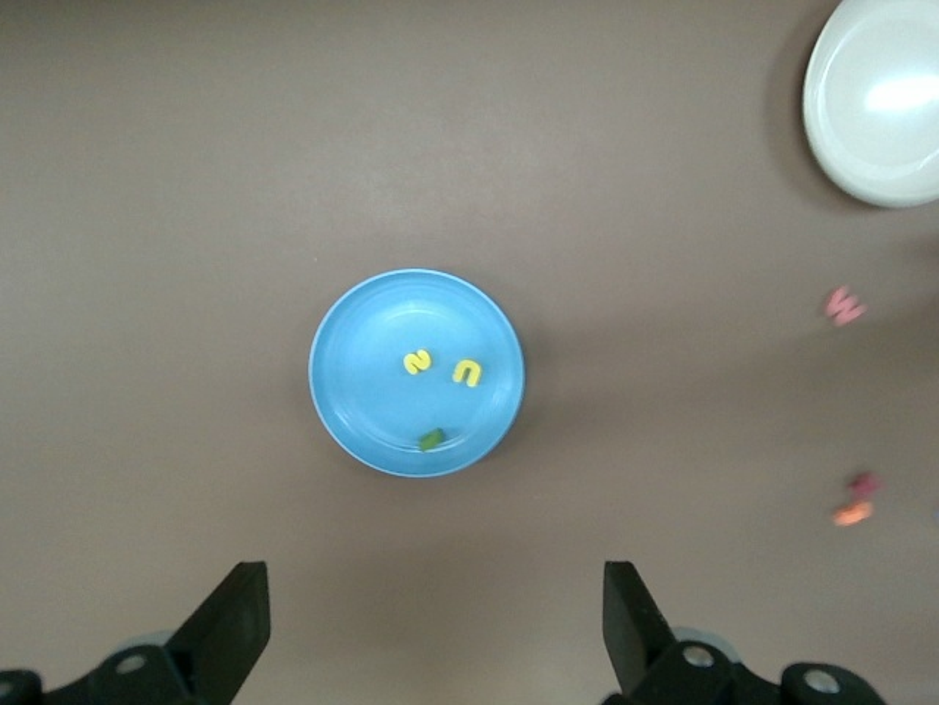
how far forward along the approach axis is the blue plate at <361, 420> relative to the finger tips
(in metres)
0.383 m
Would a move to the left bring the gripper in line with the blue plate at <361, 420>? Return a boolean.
True
